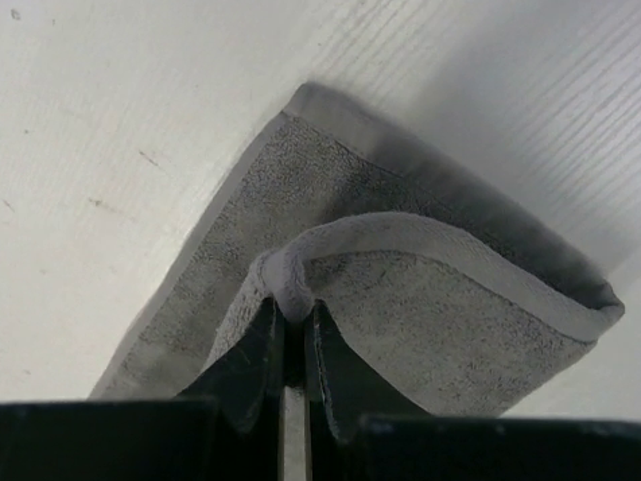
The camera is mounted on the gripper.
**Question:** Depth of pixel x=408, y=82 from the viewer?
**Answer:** 7.9 inches

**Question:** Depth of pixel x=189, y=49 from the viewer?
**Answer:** 8.5 inches

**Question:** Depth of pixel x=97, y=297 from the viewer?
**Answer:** 11.5 inches

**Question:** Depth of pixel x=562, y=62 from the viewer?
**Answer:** 7.3 inches

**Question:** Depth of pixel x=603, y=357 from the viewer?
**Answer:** 9.0 inches

